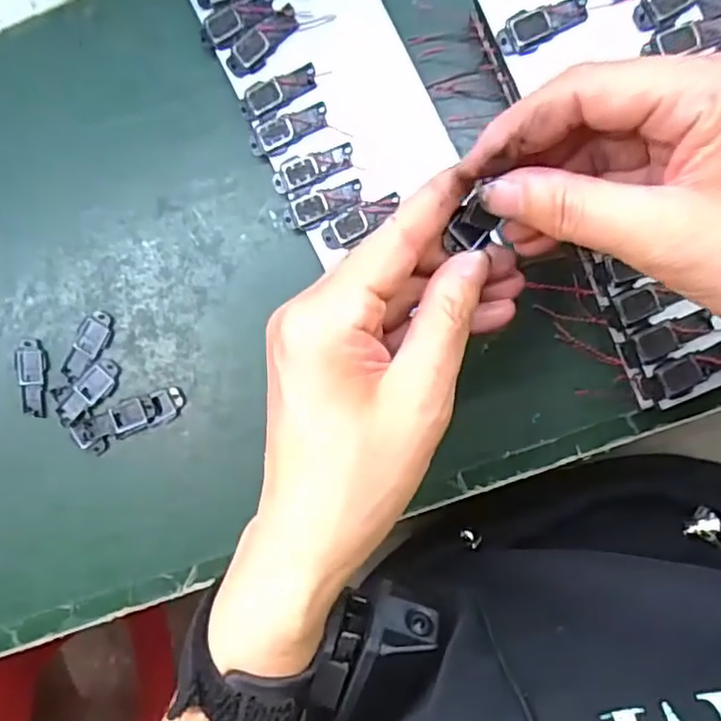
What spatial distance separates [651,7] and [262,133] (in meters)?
0.18

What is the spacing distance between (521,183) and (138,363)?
21.2 centimetres

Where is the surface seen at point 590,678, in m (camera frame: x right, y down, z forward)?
(0.072, 0.099, 0.204)

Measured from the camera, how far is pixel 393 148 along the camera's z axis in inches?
12.22

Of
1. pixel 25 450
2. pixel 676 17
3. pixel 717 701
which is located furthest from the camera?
pixel 25 450

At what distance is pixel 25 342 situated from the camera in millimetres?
338

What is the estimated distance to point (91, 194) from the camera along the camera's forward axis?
0.33 metres

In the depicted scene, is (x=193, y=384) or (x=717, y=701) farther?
(x=193, y=384)

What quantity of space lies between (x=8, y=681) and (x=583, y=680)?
74.0 cm

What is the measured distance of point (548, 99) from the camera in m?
0.20

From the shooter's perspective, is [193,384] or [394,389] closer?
[394,389]

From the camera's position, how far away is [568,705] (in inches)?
7.78

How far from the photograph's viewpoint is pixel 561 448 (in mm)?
315

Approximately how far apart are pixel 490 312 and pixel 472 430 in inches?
3.37

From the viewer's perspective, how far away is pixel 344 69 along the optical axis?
310 mm

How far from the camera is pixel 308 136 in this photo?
0.31 metres

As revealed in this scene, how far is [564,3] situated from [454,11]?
0.171 feet

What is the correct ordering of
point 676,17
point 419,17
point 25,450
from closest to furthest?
point 676,17
point 419,17
point 25,450

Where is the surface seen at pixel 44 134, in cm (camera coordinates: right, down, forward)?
(-16.1, -11.5, 33.4)

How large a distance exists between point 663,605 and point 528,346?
130 mm

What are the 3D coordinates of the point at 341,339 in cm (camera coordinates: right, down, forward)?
(-0.6, -0.7, 20.4)

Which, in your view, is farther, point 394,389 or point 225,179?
point 225,179

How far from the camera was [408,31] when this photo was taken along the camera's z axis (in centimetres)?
31.0
